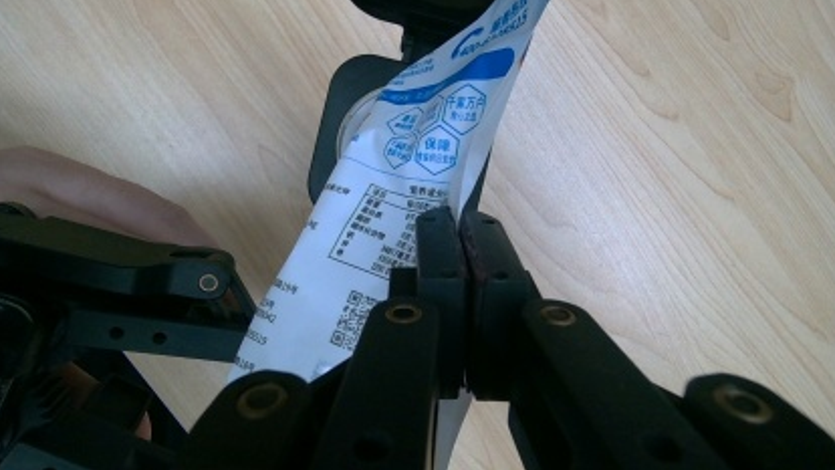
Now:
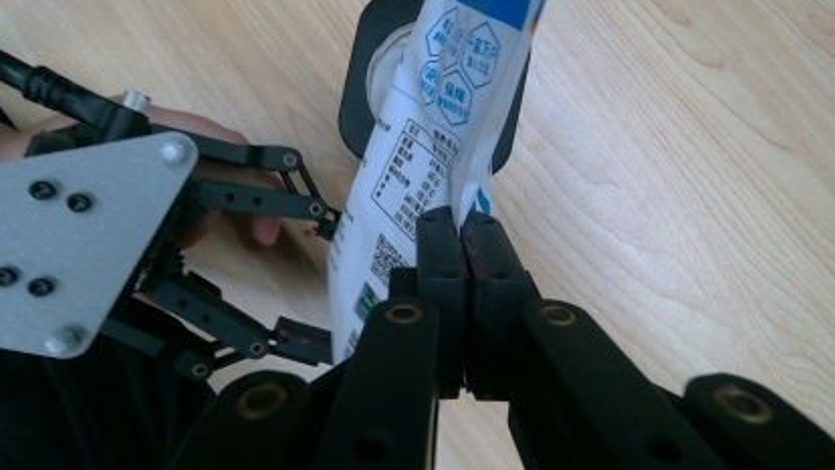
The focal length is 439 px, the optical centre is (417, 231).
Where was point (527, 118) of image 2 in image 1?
[494, 161]
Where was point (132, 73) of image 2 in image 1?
[91, 98]
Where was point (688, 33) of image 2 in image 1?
[647, 84]
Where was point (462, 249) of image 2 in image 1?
on the gripper
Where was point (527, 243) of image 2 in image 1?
hidden
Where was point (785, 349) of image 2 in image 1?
hidden
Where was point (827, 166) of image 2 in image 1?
[763, 215]
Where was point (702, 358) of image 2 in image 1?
hidden
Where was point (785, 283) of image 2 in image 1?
[721, 322]
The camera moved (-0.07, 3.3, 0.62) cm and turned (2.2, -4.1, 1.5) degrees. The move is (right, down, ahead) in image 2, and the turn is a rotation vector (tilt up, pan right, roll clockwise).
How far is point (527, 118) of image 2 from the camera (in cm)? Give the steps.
Match in image 1: (494, 161)
Lens distortion: small
Corrected for the turn = (494, 161) rotated by (-2.2, 4.1, -1.5) degrees = (525, 175)
Disparity in y = 175 − 118 = 57 px
Pixels from centre = 175 − 231 = -56 px
Depth = (focal length × move down − pixels from centre × move ahead) / disparity = (439 × 3.3 − (-56) × 0.62) / 57 = (1448.7 − (-34.72)) / 57 = 1483.42 / 57 = 26.0 cm
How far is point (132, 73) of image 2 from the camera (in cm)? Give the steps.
Match in image 1: (91, 98)
Lens distortion: small
Corrected for the turn = (91, 98) rotated by (-2.2, 4.1, -1.5) degrees = (137, 130)
Disparity in y = 130 − 73 = 57 px
Pixels from centre = 130 − 231 = -101 px
Depth = (focal length × move down − pixels from centre × move ahead) / disparity = (439 × 3.3 − (-101) × 0.62) / 57 = (1448.7 − (-62.62)) / 57 = 1511.32 / 57 = 26.5 cm
